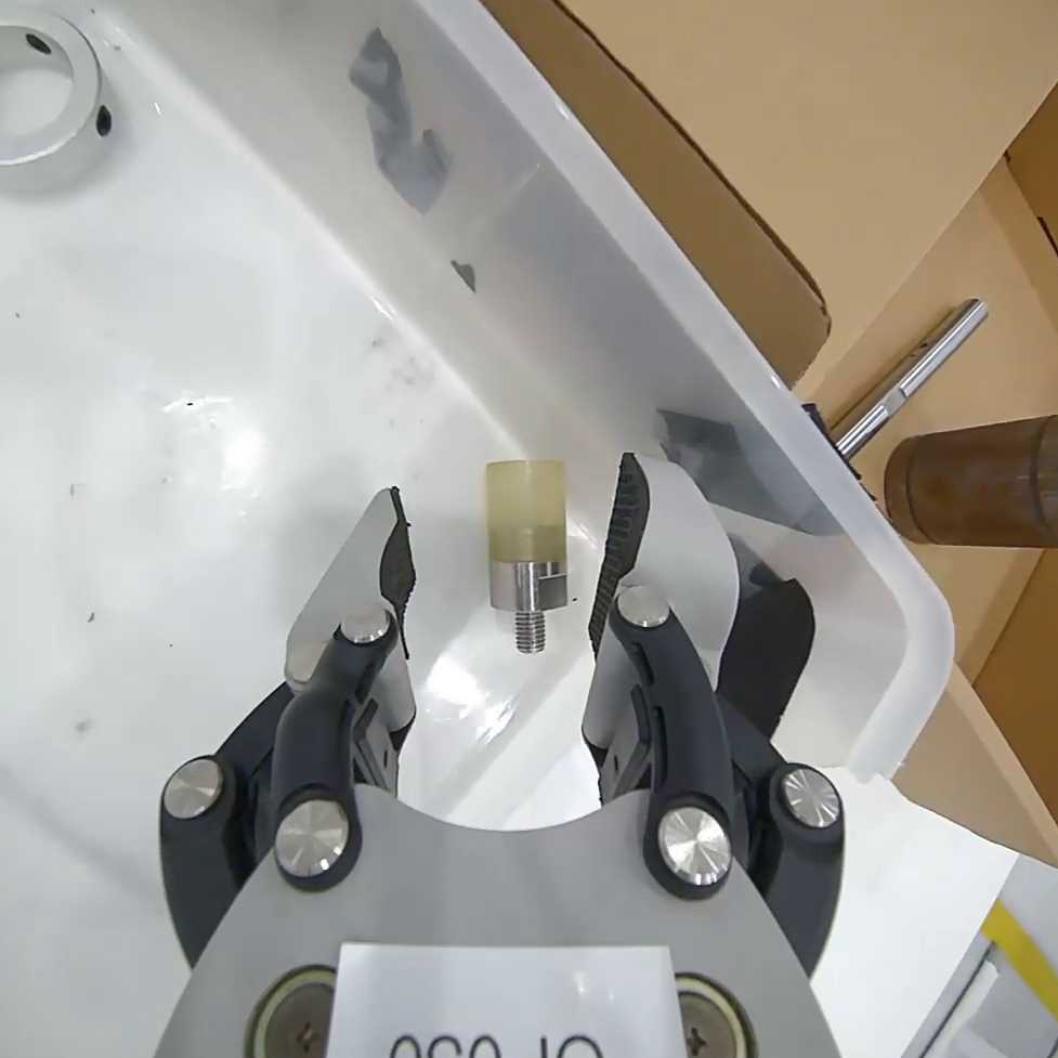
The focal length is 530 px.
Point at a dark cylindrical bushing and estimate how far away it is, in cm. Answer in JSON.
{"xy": [1009, 482], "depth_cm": 19.0}
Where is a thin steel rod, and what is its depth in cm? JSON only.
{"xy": [917, 374], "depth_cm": 23.6}
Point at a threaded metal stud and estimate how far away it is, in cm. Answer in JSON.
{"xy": [524, 540], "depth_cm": 15.9}
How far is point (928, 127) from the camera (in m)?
0.167
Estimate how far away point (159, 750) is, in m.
0.147
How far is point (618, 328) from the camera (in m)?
0.105
